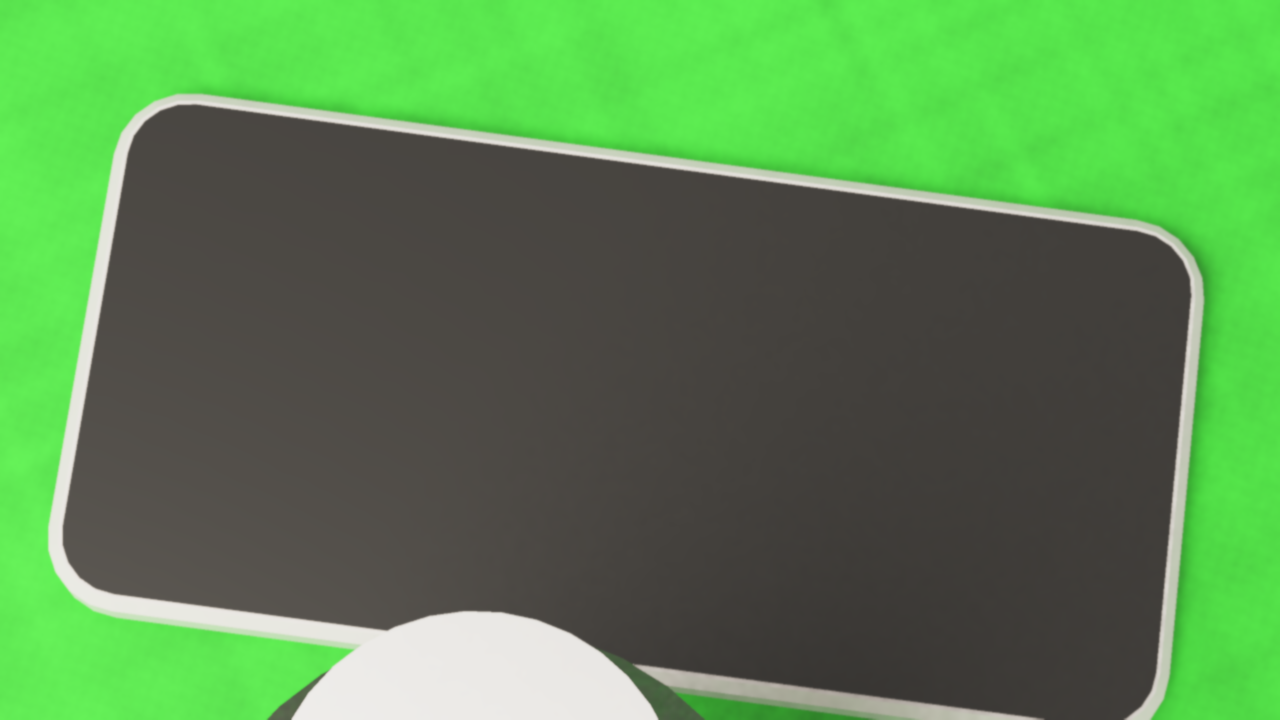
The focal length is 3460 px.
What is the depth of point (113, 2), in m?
0.50
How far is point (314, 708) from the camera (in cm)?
24.8
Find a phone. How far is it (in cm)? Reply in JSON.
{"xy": [632, 414], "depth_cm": 48.4}
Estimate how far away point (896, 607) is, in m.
0.48
